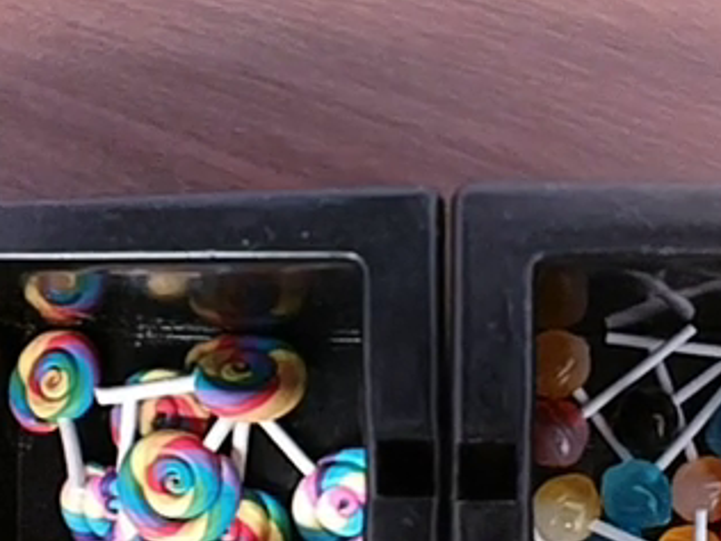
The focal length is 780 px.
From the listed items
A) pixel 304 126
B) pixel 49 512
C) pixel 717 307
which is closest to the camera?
pixel 717 307

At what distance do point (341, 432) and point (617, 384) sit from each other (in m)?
0.057

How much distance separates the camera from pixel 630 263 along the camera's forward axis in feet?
0.314

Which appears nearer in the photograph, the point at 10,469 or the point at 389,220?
the point at 389,220

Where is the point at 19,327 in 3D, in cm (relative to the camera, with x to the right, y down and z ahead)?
(-7.9, 1.3, 16.7)

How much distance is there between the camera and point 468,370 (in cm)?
9.2

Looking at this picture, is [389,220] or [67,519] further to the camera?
[67,519]

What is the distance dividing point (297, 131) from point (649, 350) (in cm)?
9.7

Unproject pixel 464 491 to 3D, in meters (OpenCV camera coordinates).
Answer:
(0.012, 0.027, 0.090)

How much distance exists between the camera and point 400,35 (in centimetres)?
18.8

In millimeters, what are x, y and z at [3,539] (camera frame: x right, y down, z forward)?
(-85, 63, 162)

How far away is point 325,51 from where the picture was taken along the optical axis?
0.624 ft

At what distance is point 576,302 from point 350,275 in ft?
0.126

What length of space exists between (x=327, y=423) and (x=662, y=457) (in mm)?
68

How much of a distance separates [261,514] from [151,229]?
0.073 m

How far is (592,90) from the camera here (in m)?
0.177

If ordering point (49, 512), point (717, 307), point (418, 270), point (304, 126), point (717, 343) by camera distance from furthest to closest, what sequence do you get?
point (304, 126) > point (49, 512) > point (717, 343) > point (717, 307) > point (418, 270)

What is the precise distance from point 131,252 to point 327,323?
4.3 cm

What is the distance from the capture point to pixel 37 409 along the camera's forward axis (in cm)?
15.9

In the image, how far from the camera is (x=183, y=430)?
6.20 inches

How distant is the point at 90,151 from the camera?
7.70 inches

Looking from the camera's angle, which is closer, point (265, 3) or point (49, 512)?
point (49, 512)

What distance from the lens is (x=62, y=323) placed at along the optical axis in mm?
157
